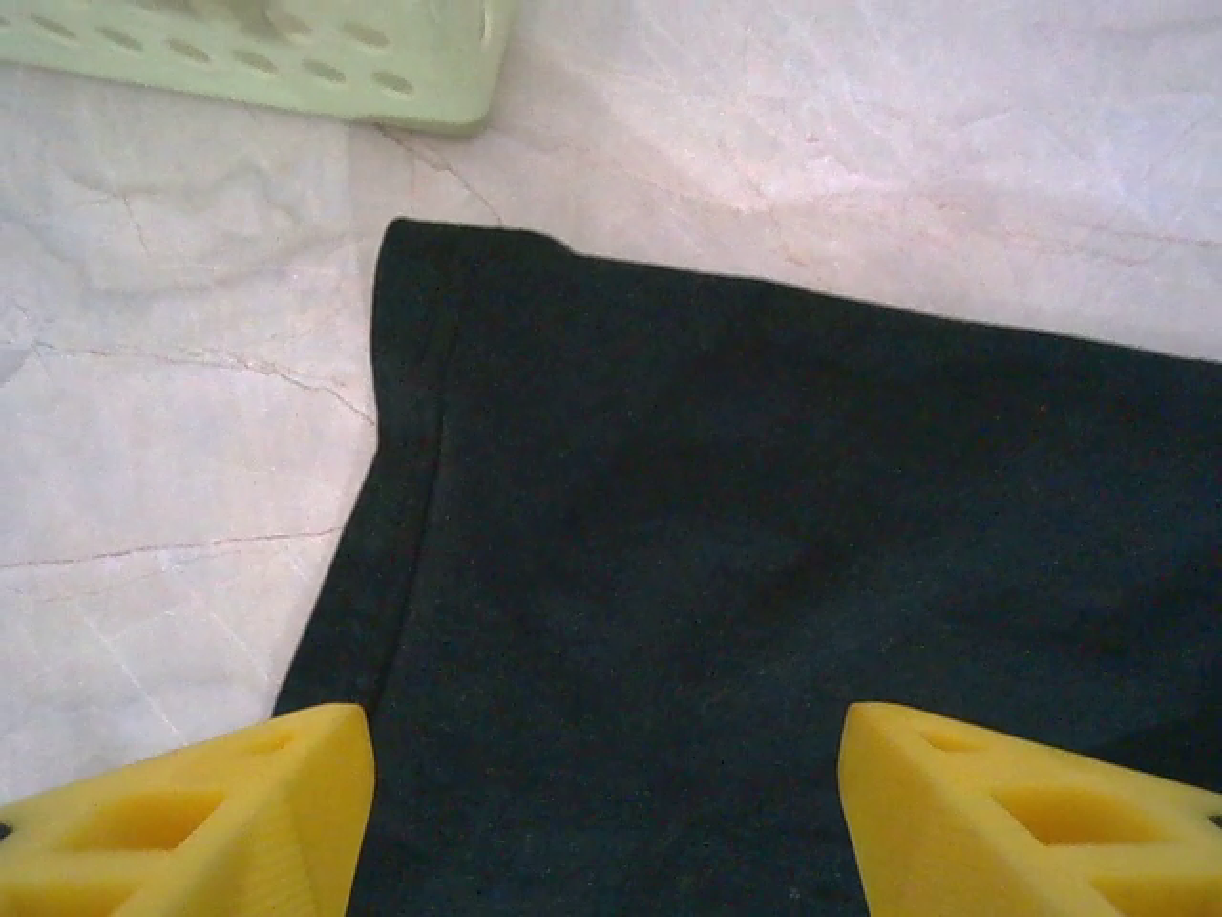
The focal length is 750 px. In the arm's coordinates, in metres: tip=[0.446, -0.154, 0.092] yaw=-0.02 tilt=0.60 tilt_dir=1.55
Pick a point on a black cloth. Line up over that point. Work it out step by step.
Black cloth: pixel (676, 514)
Going straight down, the gripper lands at: (604, 671)
Offset right in the picture ≈ 0.015 m
Offset up in the picture ≈ 0.032 m
Picture right, in the arm's axes = (cos(yaw), sin(yaw)) = (cos(-0.02), sin(-0.02)) = (1.000, -0.020)
Picture up, in the arm's axes = (-sin(yaw), cos(yaw)) = (0.020, 1.000)
Move = offset right × picture right + offset up × picture up = 0.015 × (1.000, -0.020) + 0.032 × (0.020, 1.000) = (0.016, 0.032) m
Goal = tip + move = (0.446, -0.154) + (0.016, 0.032) = (0.462, -0.122) m
Distance to move = √(0.016² + 0.032²) = 0.036 m
Lined up before moving (within 0.02 m)? 0.036 ≥ 0.02, so no
